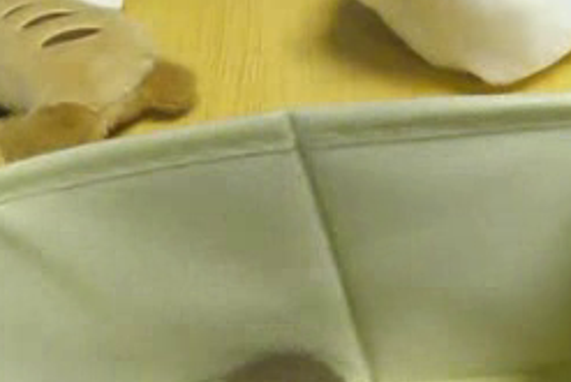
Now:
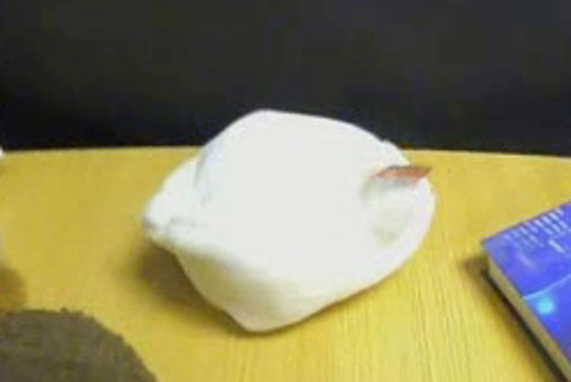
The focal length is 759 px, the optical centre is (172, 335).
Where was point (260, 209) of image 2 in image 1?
out of view
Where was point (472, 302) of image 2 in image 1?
out of view
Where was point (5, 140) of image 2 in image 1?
out of view
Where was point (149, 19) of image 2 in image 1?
out of view
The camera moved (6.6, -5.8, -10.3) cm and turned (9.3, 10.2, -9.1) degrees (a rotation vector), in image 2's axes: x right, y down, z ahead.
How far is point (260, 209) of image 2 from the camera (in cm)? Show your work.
Same point in image 1: out of view, so can't triangulate
Depth by eye ≈ 43.2 cm
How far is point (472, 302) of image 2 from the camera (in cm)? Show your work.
Same point in image 1: out of view, so can't triangulate
Depth by eye ≈ 50.3 cm
